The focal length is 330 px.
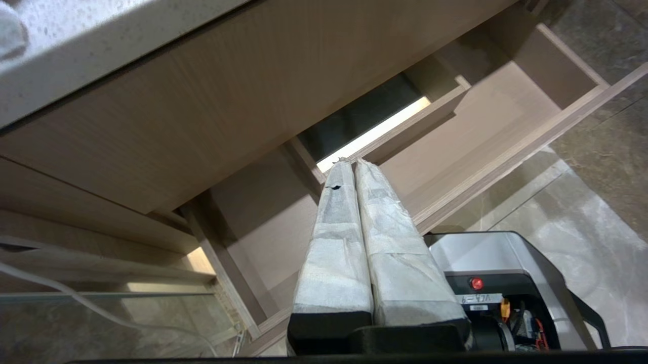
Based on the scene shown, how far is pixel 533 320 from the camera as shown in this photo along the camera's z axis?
2.538 ft

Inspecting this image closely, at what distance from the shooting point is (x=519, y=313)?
777mm
